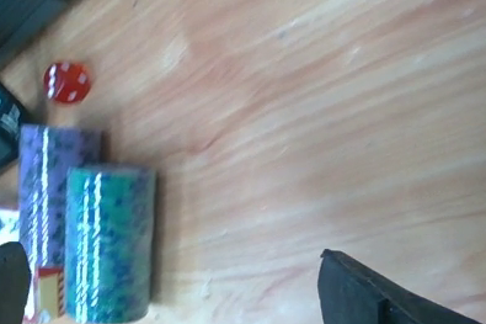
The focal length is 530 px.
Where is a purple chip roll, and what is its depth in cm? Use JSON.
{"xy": [58, 148], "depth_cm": 25.7}
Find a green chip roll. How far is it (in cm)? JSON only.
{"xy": [108, 230], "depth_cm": 23.2}
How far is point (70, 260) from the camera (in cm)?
24.1
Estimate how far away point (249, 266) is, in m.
0.22
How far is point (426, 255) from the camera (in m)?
0.17
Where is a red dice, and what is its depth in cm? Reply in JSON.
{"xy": [69, 83], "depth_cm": 27.3}
